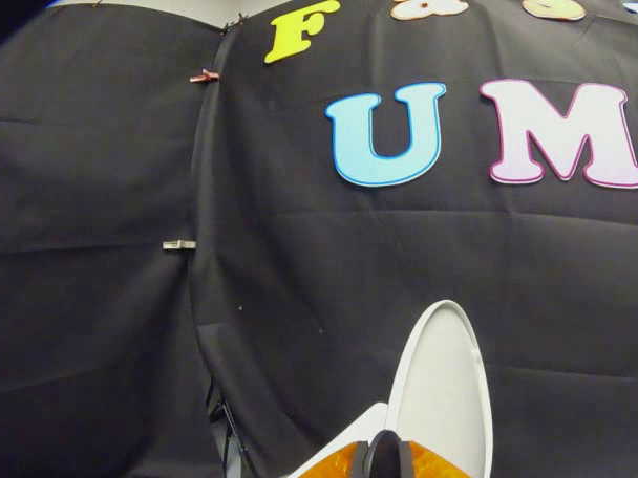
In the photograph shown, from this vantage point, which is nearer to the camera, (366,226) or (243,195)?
(366,226)

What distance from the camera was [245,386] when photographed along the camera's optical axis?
102.0cm

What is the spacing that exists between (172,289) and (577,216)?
1.131 metres

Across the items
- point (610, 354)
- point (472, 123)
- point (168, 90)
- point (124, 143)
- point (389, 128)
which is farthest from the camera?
point (168, 90)

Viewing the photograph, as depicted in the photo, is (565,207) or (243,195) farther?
(243,195)

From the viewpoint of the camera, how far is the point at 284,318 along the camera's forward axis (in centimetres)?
96.4

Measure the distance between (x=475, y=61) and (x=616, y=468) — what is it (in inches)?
51.57

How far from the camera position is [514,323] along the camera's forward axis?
0.637 metres

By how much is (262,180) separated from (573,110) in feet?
2.768

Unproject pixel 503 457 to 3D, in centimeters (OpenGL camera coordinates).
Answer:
(46.0, -63.8, -61.9)

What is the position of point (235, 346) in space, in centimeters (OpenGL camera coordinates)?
(-28.2, -38.2, -104.6)

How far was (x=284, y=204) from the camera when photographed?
96.1 centimetres

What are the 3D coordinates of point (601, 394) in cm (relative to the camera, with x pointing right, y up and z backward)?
(63.2, -37.6, -50.2)

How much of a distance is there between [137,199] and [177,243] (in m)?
0.213

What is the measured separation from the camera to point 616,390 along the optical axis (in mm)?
482

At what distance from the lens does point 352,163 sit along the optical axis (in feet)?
2.818

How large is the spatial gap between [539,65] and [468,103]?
243 millimetres

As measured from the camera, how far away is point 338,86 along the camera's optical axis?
2.988ft

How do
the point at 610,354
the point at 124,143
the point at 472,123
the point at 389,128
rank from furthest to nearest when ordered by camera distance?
the point at 124,143 → the point at 389,128 → the point at 472,123 → the point at 610,354

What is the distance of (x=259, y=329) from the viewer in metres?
1.020

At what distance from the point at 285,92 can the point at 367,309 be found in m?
0.794

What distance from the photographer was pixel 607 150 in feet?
1.761

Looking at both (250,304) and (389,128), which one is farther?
(250,304)
